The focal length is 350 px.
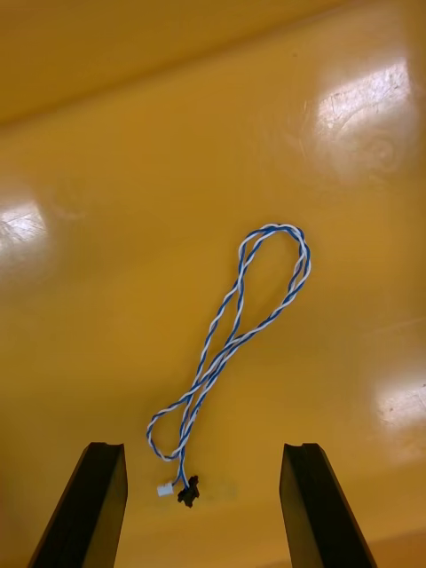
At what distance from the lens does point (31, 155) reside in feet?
0.470

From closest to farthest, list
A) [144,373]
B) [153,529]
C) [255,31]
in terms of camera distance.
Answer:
[255,31] < [144,373] < [153,529]

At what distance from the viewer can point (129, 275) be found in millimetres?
157

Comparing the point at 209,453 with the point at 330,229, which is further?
the point at 209,453

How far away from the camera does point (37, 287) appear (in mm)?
158

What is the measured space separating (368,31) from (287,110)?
0.041 m

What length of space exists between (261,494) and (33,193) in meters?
0.191

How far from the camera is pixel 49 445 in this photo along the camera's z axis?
0.182 m

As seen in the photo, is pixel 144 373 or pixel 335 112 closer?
pixel 335 112

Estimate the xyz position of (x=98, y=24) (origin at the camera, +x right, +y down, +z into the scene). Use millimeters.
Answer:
(-40, -97, 129)

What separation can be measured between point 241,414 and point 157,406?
1.68 inches

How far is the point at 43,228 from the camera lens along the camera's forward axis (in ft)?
0.496

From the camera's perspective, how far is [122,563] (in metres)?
0.205

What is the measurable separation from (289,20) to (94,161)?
0.093 metres

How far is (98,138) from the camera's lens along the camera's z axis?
142 millimetres

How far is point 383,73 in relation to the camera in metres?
0.136

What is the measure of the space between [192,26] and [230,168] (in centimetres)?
5.3

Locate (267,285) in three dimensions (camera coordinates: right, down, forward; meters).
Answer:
(0.028, 0.001, 0.159)

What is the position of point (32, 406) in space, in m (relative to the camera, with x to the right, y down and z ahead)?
(-0.087, 0.062, 0.175)

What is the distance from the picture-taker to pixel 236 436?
7.12 inches

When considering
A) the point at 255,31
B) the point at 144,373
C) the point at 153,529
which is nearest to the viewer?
the point at 255,31

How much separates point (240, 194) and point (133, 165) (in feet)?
0.152

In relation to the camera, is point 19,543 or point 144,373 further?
point 19,543
